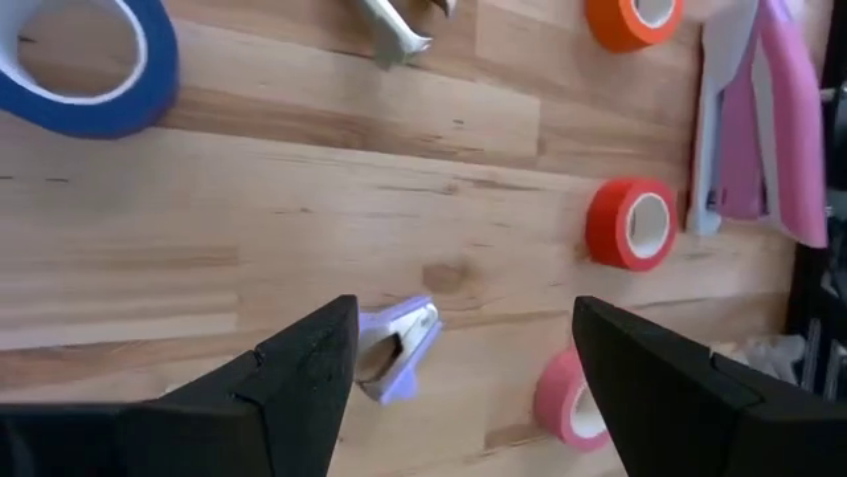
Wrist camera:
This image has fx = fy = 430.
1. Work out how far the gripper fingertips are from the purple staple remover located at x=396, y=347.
About 119 mm straight-line.
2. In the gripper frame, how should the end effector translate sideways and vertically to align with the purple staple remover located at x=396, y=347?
You'd move 26 mm left and 71 mm down.
